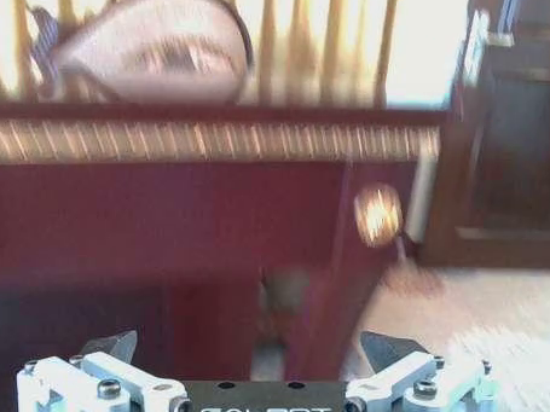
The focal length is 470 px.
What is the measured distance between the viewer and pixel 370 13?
2.039 meters

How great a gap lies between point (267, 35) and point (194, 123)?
1661 millimetres

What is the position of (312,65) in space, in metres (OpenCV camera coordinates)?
(0.155, -0.594, 2.065)

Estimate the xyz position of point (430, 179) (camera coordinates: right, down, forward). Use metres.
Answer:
(0.608, -0.102, 1.931)

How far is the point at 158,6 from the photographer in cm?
148.3

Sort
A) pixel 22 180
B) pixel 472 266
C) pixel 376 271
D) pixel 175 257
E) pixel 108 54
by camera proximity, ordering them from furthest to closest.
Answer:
1. pixel 472 266
2. pixel 108 54
3. pixel 376 271
4. pixel 175 257
5. pixel 22 180

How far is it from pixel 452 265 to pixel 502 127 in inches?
22.25

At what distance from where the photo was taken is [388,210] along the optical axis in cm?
51.0

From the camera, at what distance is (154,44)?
1476mm

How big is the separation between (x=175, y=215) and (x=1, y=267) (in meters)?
0.163

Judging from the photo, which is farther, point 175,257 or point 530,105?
point 530,105

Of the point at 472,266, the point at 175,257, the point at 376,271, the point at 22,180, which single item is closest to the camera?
the point at 22,180

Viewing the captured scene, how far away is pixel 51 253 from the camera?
0.415m

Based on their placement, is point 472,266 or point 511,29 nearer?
point 511,29

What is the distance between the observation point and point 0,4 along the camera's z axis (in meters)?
1.631

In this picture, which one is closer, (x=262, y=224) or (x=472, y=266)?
(x=262, y=224)

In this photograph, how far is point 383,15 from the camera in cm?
205.2

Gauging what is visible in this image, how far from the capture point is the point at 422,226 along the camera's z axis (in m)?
1.977

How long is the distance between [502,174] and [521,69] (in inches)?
15.16

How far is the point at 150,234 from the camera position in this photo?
445 millimetres

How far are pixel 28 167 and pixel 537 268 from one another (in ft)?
6.961

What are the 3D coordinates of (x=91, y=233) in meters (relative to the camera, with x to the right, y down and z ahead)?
(-0.171, 0.026, 0.426)

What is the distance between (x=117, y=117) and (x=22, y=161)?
91 mm
